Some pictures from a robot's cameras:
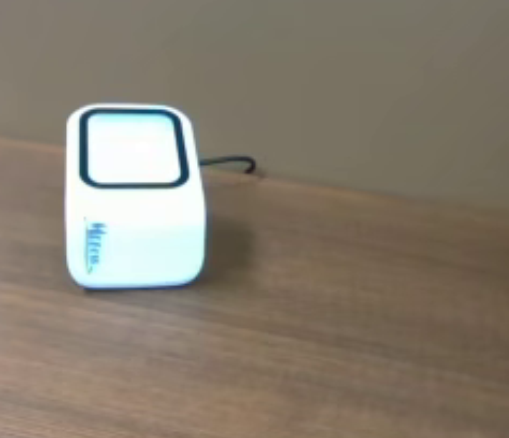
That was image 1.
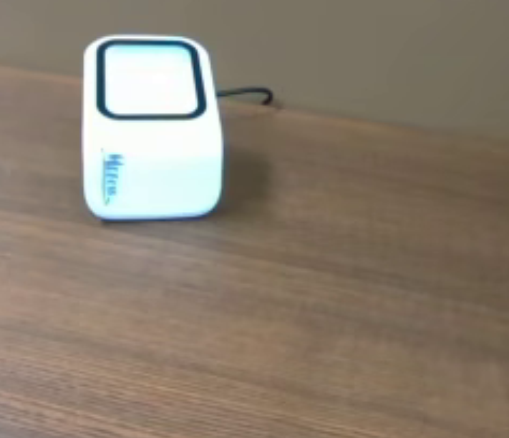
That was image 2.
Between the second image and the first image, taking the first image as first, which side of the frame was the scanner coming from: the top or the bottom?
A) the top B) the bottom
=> B) the bottom
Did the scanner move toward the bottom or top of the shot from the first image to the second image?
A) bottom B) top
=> B) top
